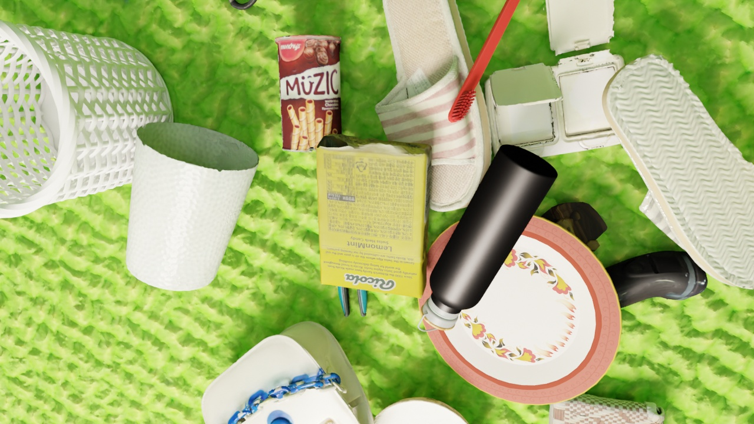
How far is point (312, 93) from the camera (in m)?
0.561
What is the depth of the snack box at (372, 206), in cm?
59.1
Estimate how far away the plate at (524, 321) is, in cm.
61.1
